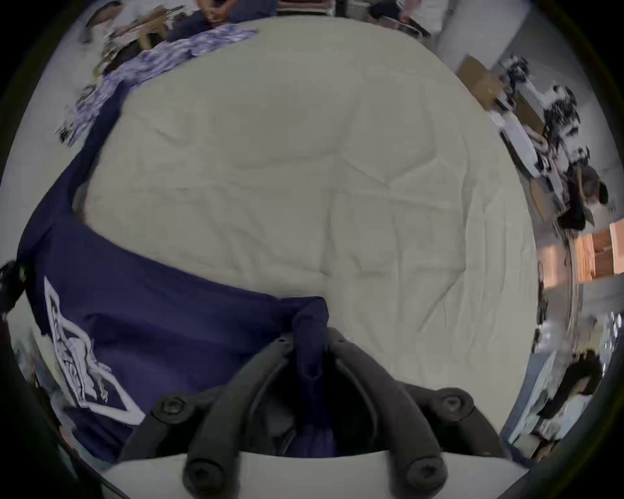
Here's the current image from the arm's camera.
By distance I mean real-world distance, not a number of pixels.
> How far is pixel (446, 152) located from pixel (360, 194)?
12 cm.
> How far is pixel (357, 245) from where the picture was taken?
12 cm.
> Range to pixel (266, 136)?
13 cm.
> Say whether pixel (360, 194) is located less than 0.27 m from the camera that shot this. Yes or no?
Yes.
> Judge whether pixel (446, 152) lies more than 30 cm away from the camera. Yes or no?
No.
